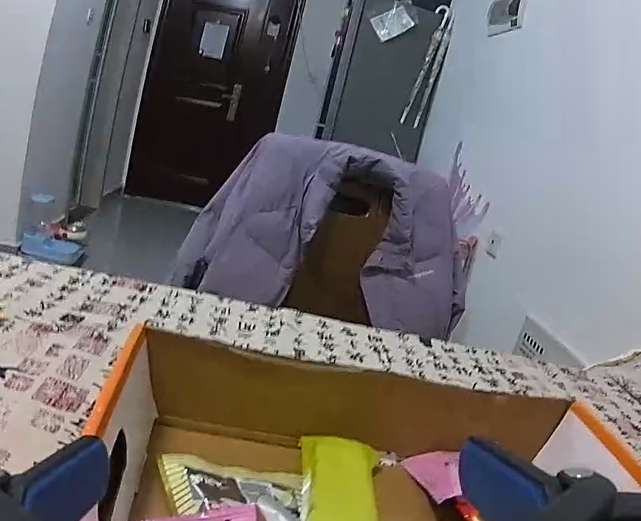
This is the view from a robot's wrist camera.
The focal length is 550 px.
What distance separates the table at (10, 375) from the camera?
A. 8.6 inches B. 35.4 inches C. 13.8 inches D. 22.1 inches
C. 13.8 inches
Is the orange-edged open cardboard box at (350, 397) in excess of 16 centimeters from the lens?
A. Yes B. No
A. Yes
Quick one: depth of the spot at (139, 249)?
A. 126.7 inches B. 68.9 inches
A. 126.7 inches
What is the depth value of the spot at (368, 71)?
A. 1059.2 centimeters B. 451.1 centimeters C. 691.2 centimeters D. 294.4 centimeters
D. 294.4 centimeters
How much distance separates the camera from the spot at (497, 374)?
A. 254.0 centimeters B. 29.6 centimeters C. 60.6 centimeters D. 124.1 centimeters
C. 60.6 centimeters
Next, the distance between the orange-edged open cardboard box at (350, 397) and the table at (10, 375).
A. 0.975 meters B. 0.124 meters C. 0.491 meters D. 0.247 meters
D. 0.247 meters
